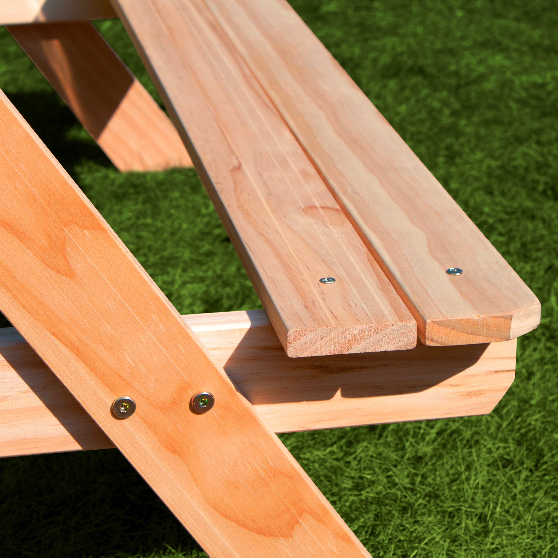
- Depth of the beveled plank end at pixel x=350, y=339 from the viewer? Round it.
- About 72 cm
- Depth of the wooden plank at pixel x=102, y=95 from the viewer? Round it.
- About 134 cm
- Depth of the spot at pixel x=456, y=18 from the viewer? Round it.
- About 197 cm
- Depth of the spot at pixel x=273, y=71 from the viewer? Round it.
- About 95 cm
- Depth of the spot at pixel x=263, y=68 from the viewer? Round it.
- About 95 cm
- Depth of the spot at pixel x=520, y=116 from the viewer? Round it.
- About 160 cm
